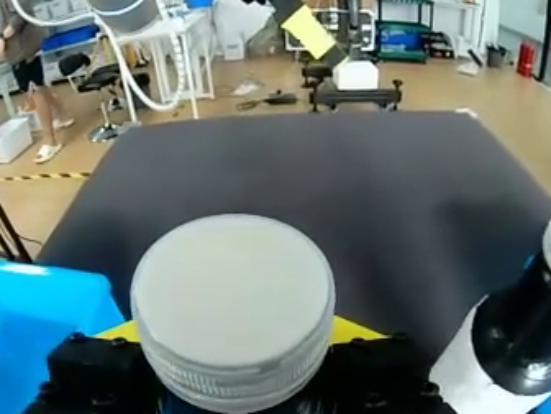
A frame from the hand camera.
The distance of the spot at pixel (x=225, y=87) from the cap at pixel (x=235, y=306) is about 3113mm.
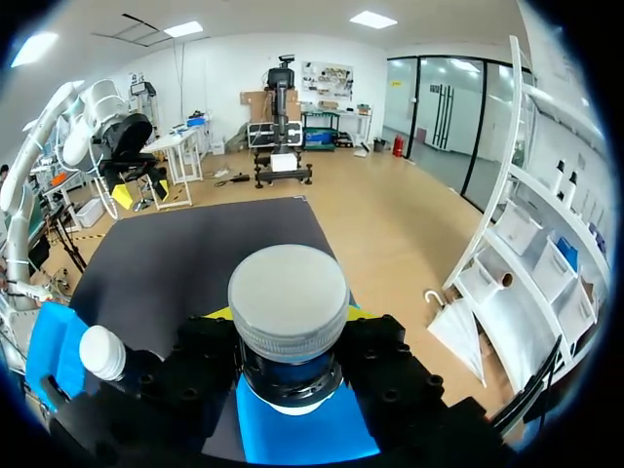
The distance of the spot at pixel (x=388, y=207) from the cap at pixel (x=290, y=301) is about 2316mm.
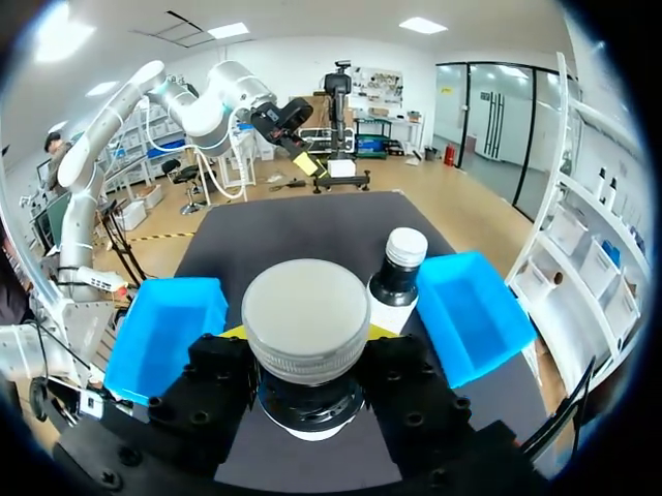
The distance of the standing bottle at pixel (x=398, y=272) from the spot at pixel (x=201, y=261) is about 443mm.
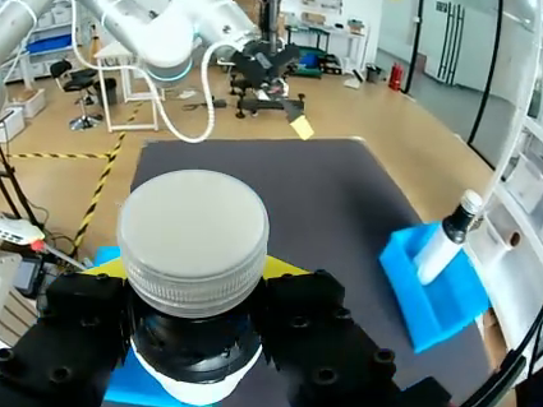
The distance of the ribbed grey cap at pixel (x=192, y=234) from the spot at pixel (x=405, y=179) is about 2417mm.
